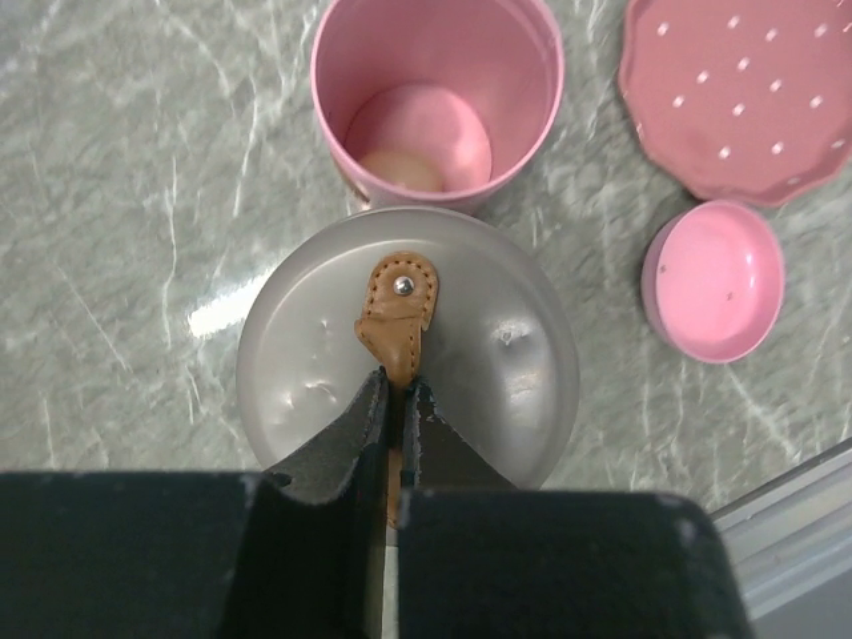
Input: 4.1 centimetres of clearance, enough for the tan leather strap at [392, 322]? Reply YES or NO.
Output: YES
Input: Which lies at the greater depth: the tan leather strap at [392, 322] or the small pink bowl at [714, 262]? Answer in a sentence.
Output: Of the tan leather strap at [392, 322] and the small pink bowl at [714, 262], the more remote from the camera is the small pink bowl.
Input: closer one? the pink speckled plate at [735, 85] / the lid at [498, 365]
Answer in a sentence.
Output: In the depth comparison of the pink speckled plate at [735, 85] and the lid at [498, 365], the closer one is the lid.
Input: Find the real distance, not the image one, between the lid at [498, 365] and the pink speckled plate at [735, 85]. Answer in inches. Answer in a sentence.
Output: The pink speckled plate at [735, 85] lies at a distance from the lid at [498, 365] of about 13.8 inches.
